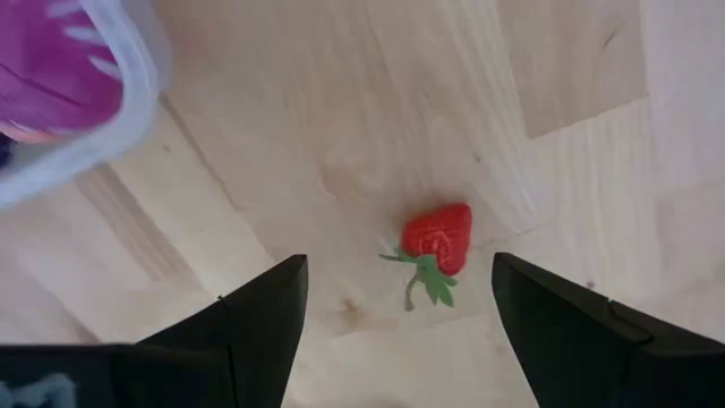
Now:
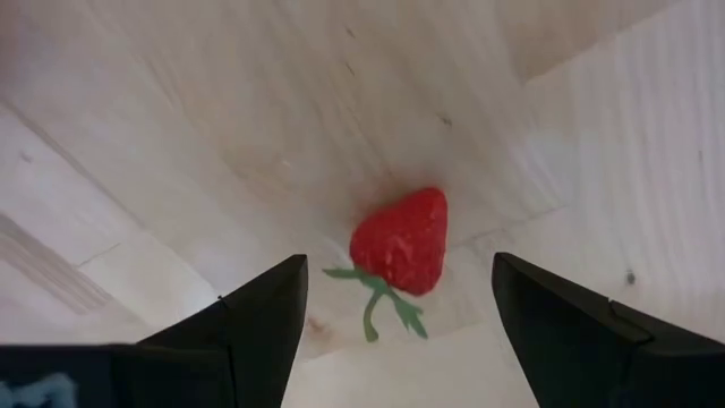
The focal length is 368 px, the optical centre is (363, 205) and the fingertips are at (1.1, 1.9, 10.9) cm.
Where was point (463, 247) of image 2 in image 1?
[477, 250]
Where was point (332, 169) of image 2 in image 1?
[394, 182]
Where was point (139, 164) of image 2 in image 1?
[252, 162]
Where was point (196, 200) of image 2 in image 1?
[286, 194]
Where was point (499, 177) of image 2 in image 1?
[506, 200]
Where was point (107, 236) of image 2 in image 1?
[206, 215]
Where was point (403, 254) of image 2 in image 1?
[445, 244]
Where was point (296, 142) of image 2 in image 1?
[373, 160]
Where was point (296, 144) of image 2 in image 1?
[372, 161]
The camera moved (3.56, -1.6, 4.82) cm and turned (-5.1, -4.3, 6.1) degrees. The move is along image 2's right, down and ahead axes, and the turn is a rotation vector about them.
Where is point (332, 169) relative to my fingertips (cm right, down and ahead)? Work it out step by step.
Match in image 1: (394, 182)
Lens distortion: small
With the camera's turn undone = (394, 182) rotated by (5.1, 4.3, -6.1) degrees = (418, 144)
Parallax in x = 418 - 332 = 86 px
Pixels from centre = 418 - 363 = 55 px
Depth = (focal length * move right - pixels from centre * move ahead) / parallax = (368 * 3.56 - 55 * 4.82) / 86 = (1310.08 - 265.1) / 86 = 1044.98 / 86 = 12.2 cm
Right of the camera = (x - centre x) * depth / focal length = (332 - 363) * 12.2 / 368 = -1.0 cm
Down from the camera = (y - centre y) * depth / focal length = (169 - 205) * 12.2 / 368 = -1.2 cm
From the fingertips = (right, down, depth) - fingertips = (-1.0, -1.2, 12.2) - (1.1, 1.9, 10.9) = (-2.1, -3.1, 1.3) cm
Between the fingers? no
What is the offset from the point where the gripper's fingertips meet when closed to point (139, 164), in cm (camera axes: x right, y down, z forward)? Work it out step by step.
Match in image 1: (252, 162)
Lens distortion: small
With the camera's turn undone = (252, 162) rotated by (5.1, 4.3, -6.1) degrees = (275, 140)
Parallax in x = 275 - 139 = 136 px
Pixels from centre = 275 - 363 = -88 px
Depth = (focal length * move right - pixels from centre * move ahead) / parallax = (368 * 3.56 - (-88) * 4.82) / 136 = (1310.08 - (-424.16)) / 136 = 1734.24 / 136 = 12.8 cm
Right of the camera = (x - centre x) * depth / focal length = (139 - 363) * 12.8 / 368 = -7.8 cm
Down from the camera = (y - centre y) * depth / focal length = (164 - 205) * 12.8 / 368 = -1.4 cm
From the fingertips = (right, down, depth) - fingertips = (-7.8, -1.4, 12.8) - (1.1, 1.9, 10.9) = (-8.9, -3.3, 1.9) cm
Between the fingers? no
